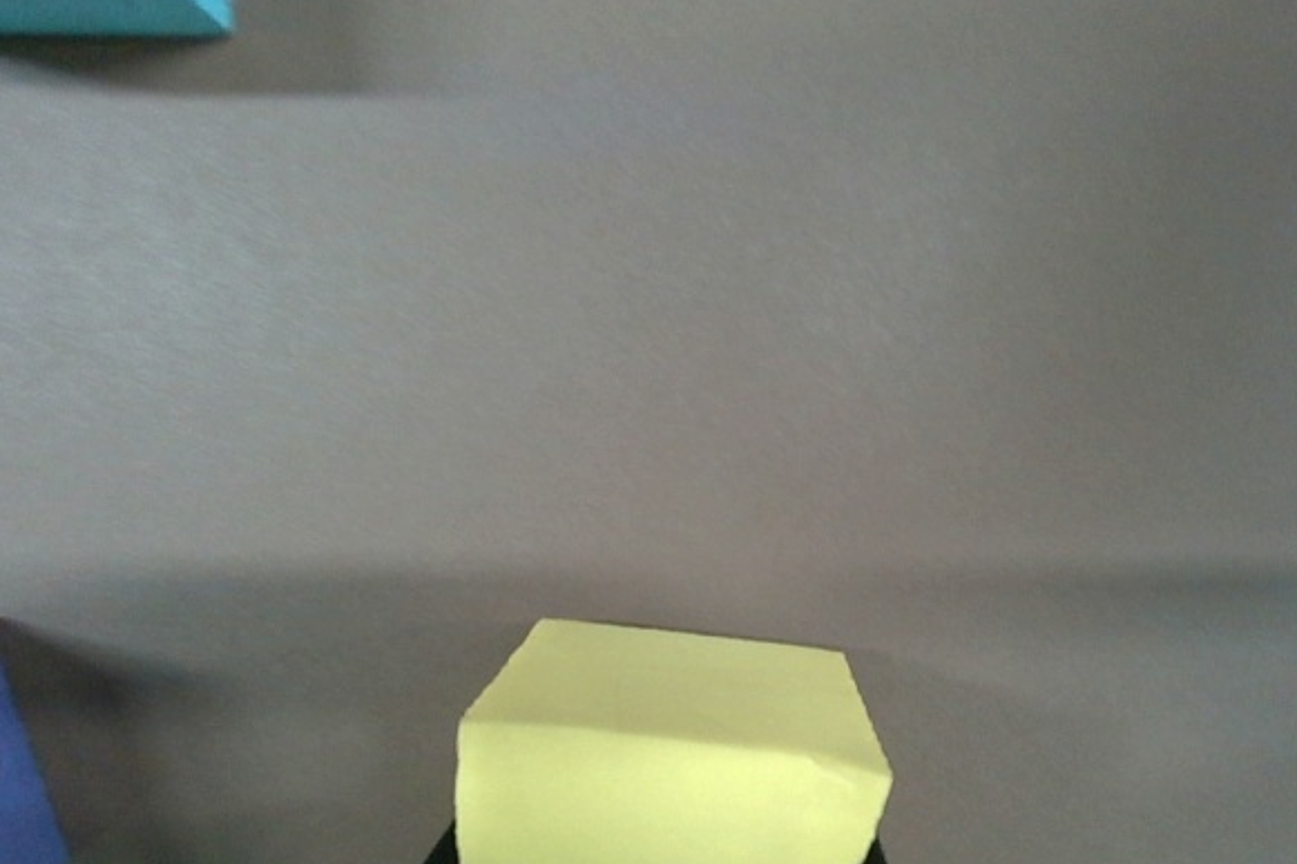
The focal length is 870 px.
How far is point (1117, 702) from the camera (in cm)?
19.6
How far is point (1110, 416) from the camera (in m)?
0.19
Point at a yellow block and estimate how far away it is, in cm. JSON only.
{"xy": [673, 795], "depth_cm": 12.3}
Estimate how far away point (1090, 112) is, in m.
0.18
